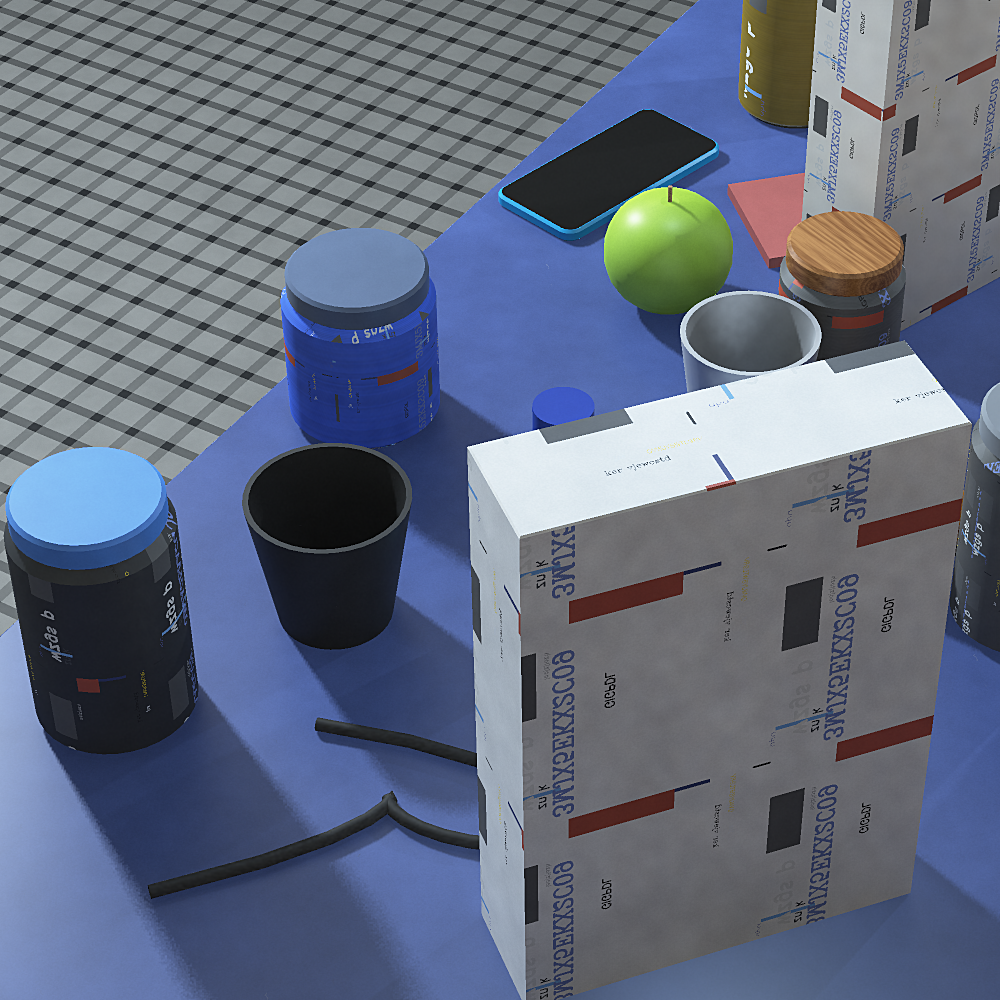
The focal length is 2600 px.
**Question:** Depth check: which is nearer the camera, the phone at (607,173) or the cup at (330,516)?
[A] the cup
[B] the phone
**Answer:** A

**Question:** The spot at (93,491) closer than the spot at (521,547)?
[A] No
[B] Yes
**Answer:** A

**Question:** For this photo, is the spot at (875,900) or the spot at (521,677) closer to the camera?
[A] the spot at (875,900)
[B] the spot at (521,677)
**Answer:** B

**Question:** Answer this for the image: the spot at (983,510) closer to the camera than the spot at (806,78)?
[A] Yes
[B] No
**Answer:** A

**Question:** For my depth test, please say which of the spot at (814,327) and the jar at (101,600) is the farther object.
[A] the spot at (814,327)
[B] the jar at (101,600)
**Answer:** A

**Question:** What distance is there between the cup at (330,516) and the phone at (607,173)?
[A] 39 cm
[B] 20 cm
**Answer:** A

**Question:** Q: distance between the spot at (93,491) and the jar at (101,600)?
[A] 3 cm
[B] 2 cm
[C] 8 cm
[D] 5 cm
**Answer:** D

